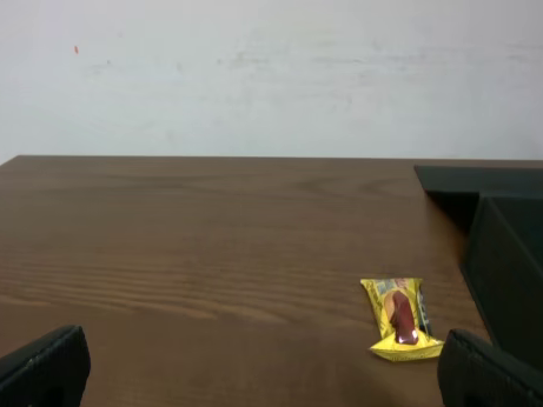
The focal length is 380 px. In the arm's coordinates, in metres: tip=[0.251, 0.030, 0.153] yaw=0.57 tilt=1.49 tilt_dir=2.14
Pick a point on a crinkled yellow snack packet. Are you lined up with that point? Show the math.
Crinkled yellow snack packet: at (408, 342)
Where the gripper would land if lowered vertically: below the picture
Offset right in the picture ≈ 0.100 m
Offset up in the picture ≈ 0.120 m
Picture right, in the arm's axes = (cos(yaw), sin(yaw)) = (cos(0.57), sin(0.57)) = (0.842, 0.540)
Picture up, in the arm's axes = (-sin(yaw), cos(yaw)) = (-0.540, 0.842)
Move = offset right · picture right + offset up · picture up = 0.100 · (0.842, 0.540) + 0.120 · (-0.540, 0.842) = (0.019, 0.155) m
Goal = tip + move = (0.251, 0.030) + (0.019, 0.155) = (0.270, 0.185) m
Distance to move = √(0.019² + 0.155²) = 0.156 m
Lined up (within 0.02 m)? 0.156 ≥ 0.02, so no
